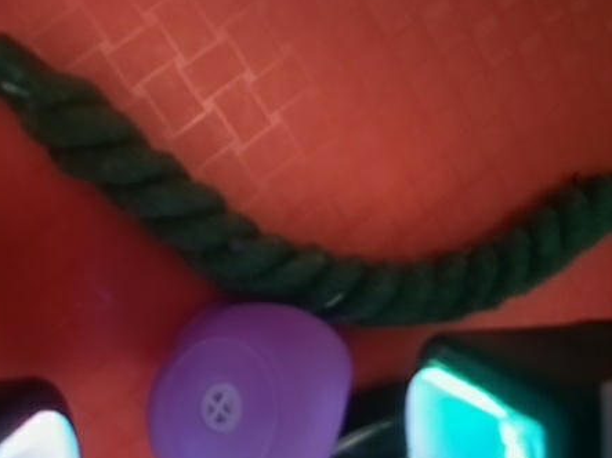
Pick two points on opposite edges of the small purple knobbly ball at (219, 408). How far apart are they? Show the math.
Physical size ≈ 2.9 cm
Endpoints: (151, 397), (339, 430)
Size in the image = √((339 − 151)² + (430 − 397)²) = 191 px
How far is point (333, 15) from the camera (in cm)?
7.7
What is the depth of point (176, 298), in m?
0.081
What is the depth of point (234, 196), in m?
0.079
